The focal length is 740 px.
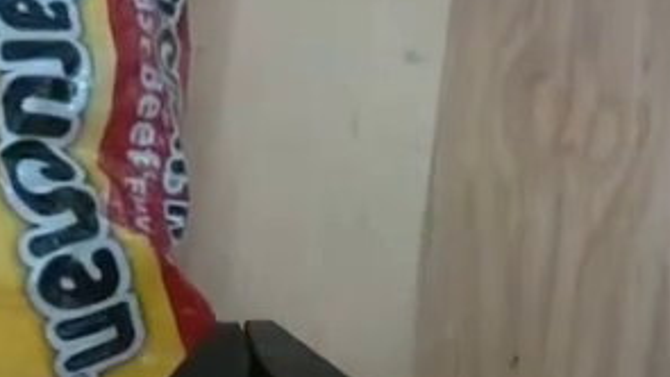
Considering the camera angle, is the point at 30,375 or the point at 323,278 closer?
the point at 30,375

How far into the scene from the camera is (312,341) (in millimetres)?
143

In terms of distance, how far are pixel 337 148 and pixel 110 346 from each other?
0.07m

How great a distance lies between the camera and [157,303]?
0.11 meters

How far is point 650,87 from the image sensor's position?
0.539ft

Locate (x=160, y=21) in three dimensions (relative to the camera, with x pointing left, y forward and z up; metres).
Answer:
(0.029, 0.119, 0.027)

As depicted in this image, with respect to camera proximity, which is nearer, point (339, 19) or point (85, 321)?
point (85, 321)

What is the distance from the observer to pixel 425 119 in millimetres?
156

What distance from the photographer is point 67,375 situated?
0.10 meters

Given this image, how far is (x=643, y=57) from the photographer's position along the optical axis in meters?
0.17

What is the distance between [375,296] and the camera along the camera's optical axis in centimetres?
14.7

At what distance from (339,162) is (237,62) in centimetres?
3.0

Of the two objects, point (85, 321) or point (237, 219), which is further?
point (237, 219)

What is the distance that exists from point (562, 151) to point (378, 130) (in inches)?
1.44

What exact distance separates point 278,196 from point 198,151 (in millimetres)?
19

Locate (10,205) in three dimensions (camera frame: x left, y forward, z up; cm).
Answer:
(4.5, 9.6, -0.2)

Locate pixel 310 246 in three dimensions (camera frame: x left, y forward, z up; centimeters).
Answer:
(0.5, 14.7, -1.1)

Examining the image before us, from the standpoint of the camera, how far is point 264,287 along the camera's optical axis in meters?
0.14

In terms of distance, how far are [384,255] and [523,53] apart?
51 mm

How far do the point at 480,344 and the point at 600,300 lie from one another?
2.5cm

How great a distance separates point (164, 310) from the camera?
10.7 cm
